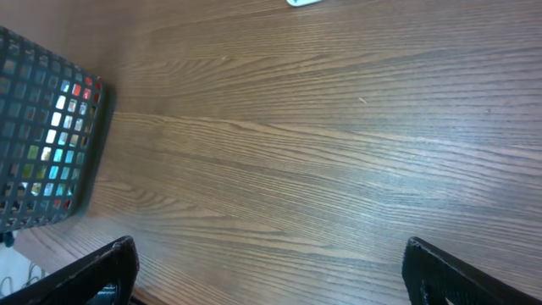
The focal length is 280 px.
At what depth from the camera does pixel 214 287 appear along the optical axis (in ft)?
1.497

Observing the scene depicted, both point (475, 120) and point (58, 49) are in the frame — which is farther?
point (58, 49)

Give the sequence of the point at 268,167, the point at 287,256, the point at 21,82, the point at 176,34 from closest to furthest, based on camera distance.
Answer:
the point at 287,256 → the point at 268,167 → the point at 21,82 → the point at 176,34

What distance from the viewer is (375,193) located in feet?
1.204

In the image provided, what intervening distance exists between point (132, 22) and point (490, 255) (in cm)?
85.3

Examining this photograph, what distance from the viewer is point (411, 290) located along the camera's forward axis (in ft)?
0.289

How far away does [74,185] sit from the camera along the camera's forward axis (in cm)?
60.8

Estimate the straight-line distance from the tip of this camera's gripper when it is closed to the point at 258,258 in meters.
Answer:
0.360

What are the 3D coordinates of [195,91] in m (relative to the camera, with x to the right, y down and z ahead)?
(-0.149, -0.122, 0.557)

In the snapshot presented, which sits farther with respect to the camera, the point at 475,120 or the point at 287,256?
the point at 287,256

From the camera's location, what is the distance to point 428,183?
1.117ft

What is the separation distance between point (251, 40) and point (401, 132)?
0.315 metres

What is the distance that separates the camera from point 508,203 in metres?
0.302

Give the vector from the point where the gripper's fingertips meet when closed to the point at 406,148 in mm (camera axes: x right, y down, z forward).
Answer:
(182, -38, 264)

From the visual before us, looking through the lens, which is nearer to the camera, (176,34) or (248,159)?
(248,159)

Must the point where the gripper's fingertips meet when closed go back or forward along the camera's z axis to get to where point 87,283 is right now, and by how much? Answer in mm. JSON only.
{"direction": "back", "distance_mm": 25}

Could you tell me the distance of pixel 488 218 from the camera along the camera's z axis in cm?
30.8

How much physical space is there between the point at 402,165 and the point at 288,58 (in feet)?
0.824

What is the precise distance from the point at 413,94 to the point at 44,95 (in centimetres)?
65.0

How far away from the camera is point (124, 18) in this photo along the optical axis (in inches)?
28.67

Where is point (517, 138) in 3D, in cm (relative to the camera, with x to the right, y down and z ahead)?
(28.2, -1.4, 30.8)

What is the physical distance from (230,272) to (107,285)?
40.1 centimetres

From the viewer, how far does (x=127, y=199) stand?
595 mm

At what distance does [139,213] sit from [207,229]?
0.183 meters

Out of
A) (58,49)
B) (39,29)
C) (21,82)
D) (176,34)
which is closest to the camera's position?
(21,82)

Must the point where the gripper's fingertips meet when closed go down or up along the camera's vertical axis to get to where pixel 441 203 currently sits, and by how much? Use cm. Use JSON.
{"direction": "down", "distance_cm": 2.9}

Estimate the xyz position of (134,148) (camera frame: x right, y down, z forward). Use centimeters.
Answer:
(-30.2, -0.5, 61.4)
